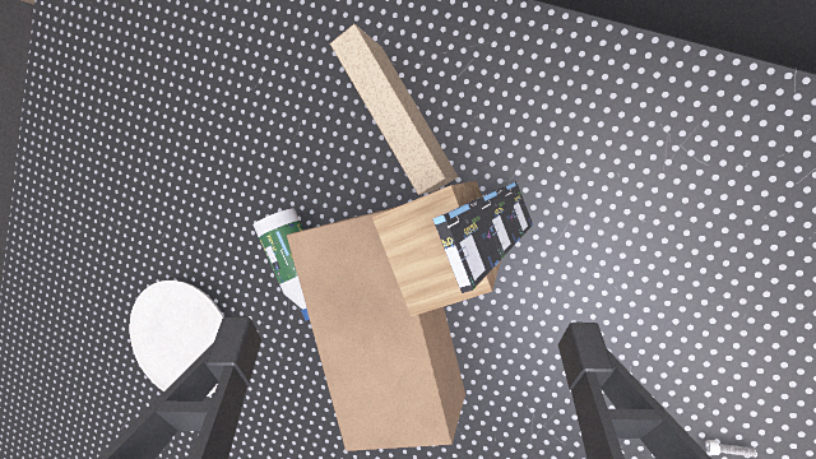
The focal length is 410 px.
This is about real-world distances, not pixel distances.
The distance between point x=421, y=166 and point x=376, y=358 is 18.2 cm.
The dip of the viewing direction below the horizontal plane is 72°.
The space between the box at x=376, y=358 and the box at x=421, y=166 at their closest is 2.3 cm.
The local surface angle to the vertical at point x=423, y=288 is 90°.
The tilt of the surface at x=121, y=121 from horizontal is 0°.
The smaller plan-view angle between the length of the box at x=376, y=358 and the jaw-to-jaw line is 74°.
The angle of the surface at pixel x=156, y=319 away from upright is 89°.
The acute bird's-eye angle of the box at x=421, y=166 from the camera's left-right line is 58°.
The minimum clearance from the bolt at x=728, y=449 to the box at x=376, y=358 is 23.2 cm.
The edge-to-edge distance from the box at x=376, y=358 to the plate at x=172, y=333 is 16.6 cm.
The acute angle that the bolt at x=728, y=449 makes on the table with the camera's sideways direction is 2°.
